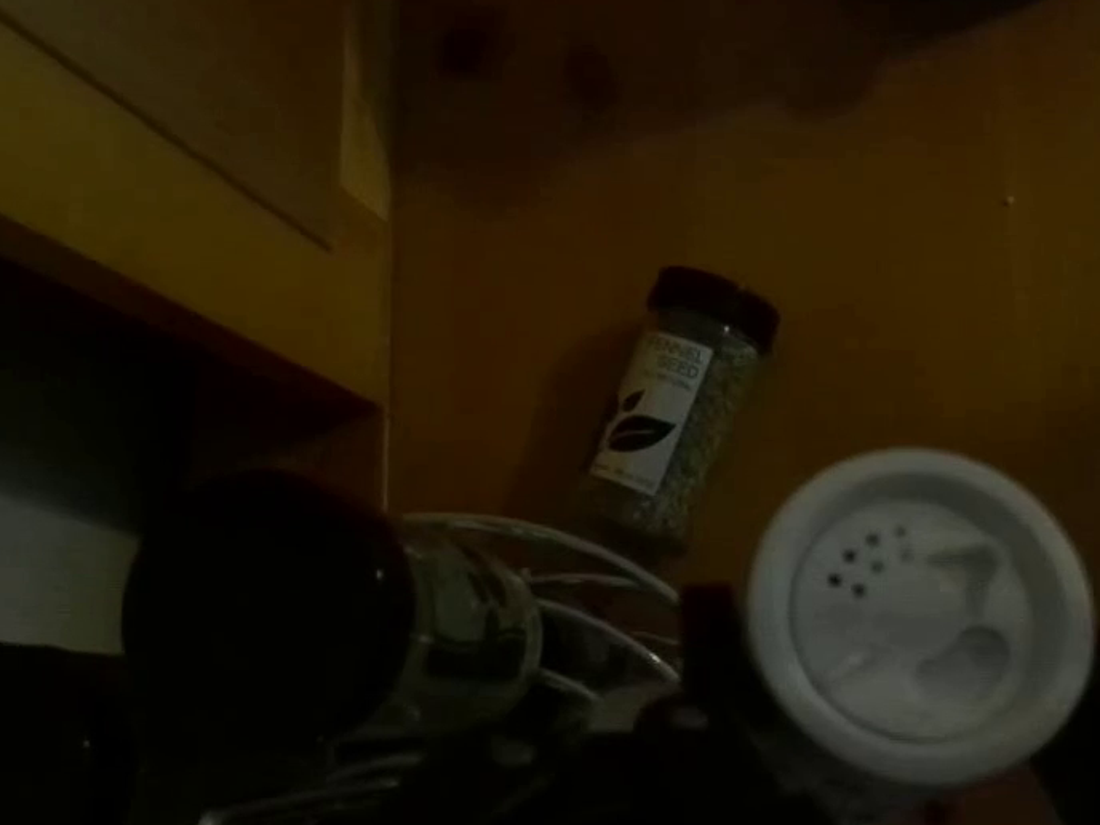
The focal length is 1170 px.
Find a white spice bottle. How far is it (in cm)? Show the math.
Location: (704, 341)
Endpoints: (618, 389), (726, 436)
Apparent size = √((726 − 618)² + (436 − 389)²) = 118 px
Physical size ≈ 3.9 cm
Distance = focal length × physical size / apparent size = 1170 × 3.9 / 118 = 38.7 cm
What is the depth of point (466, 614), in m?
0.205
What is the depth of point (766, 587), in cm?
13.9
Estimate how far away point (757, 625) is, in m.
0.137
